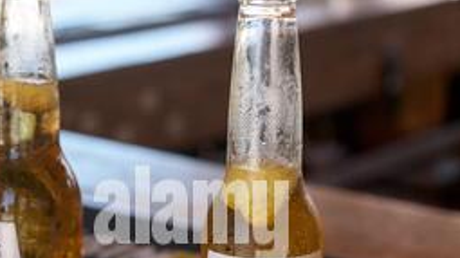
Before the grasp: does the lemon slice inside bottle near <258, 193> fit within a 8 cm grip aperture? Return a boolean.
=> True
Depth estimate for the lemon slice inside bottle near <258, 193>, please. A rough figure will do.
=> 93 cm
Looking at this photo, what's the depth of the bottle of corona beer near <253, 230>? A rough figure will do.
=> 92 cm
